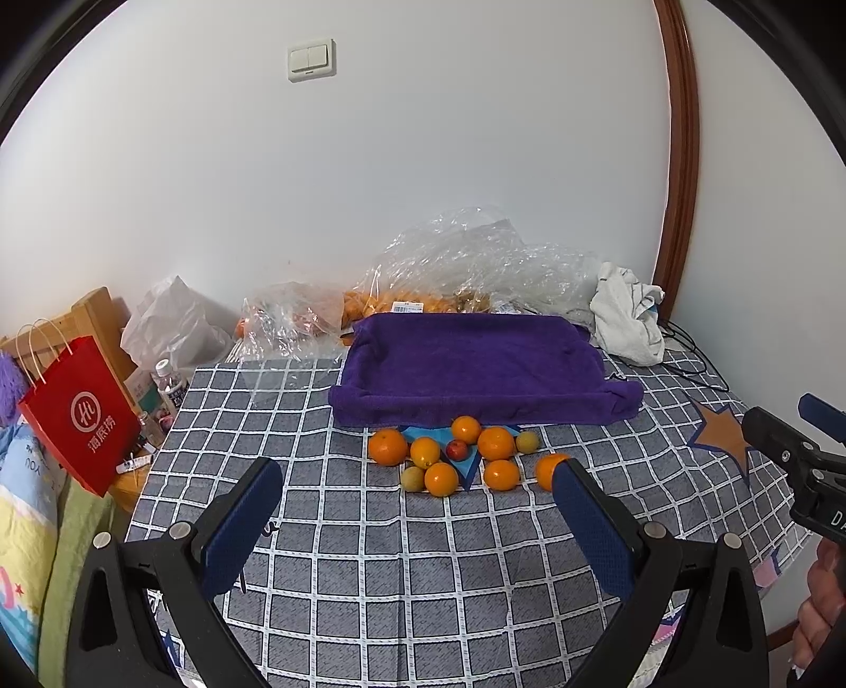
**The small orange at (386,447): how wide (m)? Return JSON.**
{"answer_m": 0.042}

**Judging from the image, how far is the small orange at (386,447) from the purple towel at (415,369) (m)? Return JSON.**
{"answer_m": 0.160}

**distance camera the small orange at (386,447)
Report lengths in m. Return JSON.**
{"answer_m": 0.326}

